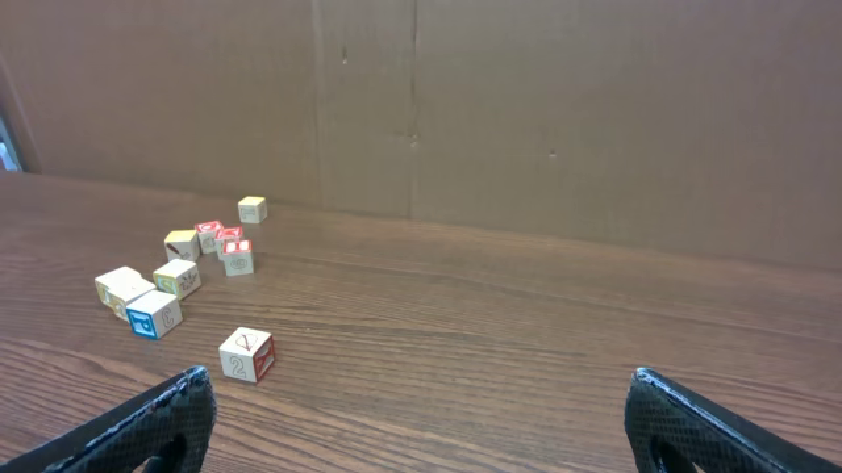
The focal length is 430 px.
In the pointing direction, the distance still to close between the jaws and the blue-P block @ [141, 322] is 9.5 inches.
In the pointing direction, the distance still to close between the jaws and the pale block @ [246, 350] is 7.7 inches.
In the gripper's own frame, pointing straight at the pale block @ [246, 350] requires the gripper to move down.
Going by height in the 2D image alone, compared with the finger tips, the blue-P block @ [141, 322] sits higher.
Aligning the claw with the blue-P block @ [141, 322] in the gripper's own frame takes 9.9 inches left and 6.3 inches down.
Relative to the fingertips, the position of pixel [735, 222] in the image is higher.
